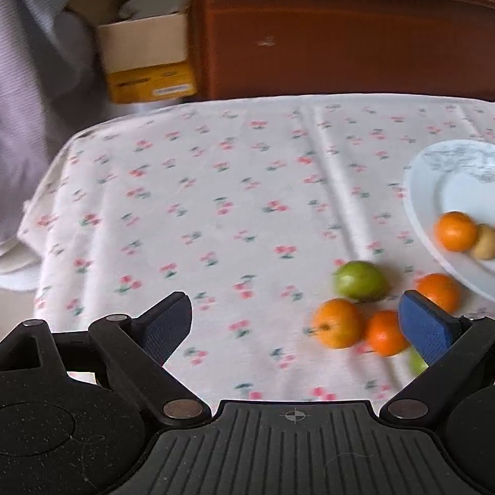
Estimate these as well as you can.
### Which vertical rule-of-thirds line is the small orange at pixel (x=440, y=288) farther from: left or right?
left

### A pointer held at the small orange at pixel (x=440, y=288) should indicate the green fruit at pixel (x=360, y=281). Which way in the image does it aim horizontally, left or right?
left

